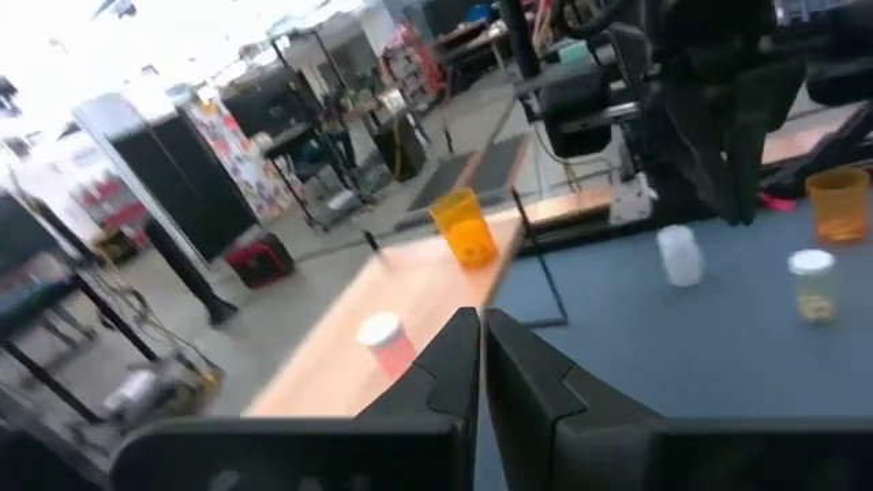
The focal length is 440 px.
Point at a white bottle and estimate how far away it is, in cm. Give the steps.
Location: (679, 251)
Edges: (671, 225), (691, 285)
Size in pixels = √((691 − 671)² + (285 − 225)²) = 63 px
Physical size ≈ 6.8 cm
Distance = focal length × physical size ÷ size in pixels = 440 × 6.8 ÷ 63 = 47.5 cm
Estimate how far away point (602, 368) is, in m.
0.435
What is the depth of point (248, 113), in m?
3.564
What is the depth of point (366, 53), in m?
4.322
